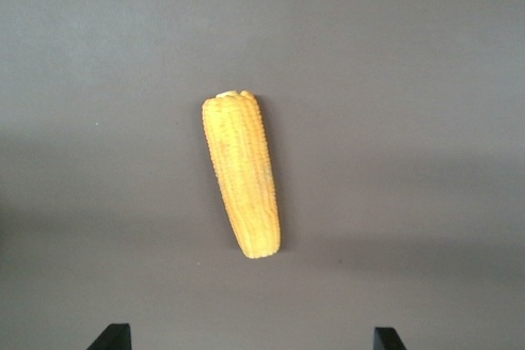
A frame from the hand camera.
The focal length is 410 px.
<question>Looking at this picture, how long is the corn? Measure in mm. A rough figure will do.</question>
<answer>153 mm</answer>
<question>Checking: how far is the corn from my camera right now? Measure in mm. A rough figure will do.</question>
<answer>354 mm</answer>
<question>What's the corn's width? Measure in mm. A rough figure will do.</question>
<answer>49 mm</answer>
